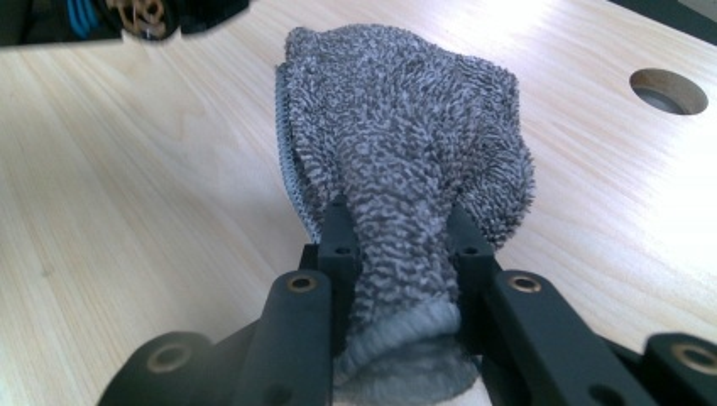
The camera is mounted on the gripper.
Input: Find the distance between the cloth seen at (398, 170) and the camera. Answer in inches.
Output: Approximately 3.5 in.
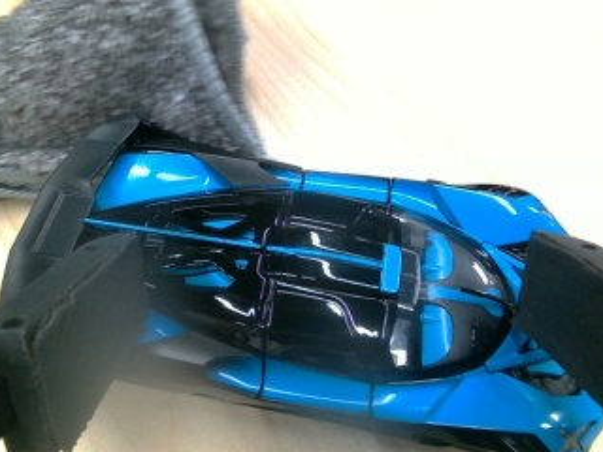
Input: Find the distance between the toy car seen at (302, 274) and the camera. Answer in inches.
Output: Approximately 3.6 in.
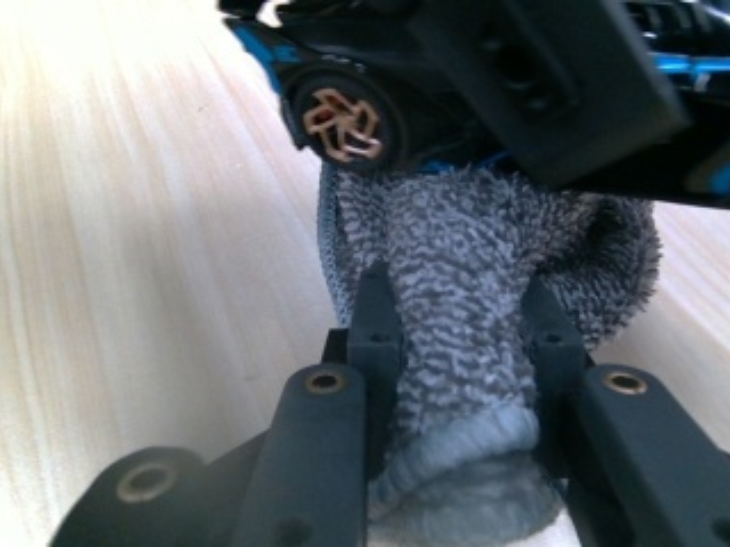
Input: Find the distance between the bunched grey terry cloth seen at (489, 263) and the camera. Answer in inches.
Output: Approximately 3.2 in.
